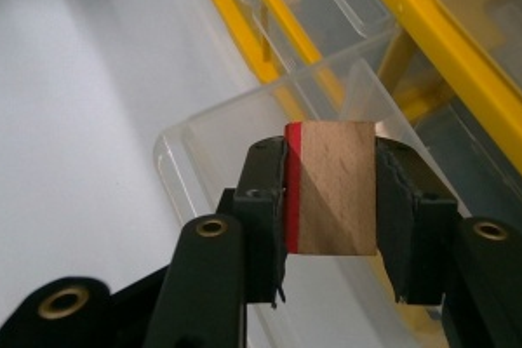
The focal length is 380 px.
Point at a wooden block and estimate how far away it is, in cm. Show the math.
Location: (329, 164)
Edge pixels: (330, 122), (330, 253)
Apparent span = 253 - 122 = 131 px
Real span ≈ 2.8 cm
Depth = focal length * real span / apparent span = 380 * 2.8 / 131 = 8.1 cm
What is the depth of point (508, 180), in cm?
20.6
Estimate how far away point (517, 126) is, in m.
0.107
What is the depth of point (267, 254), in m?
0.071
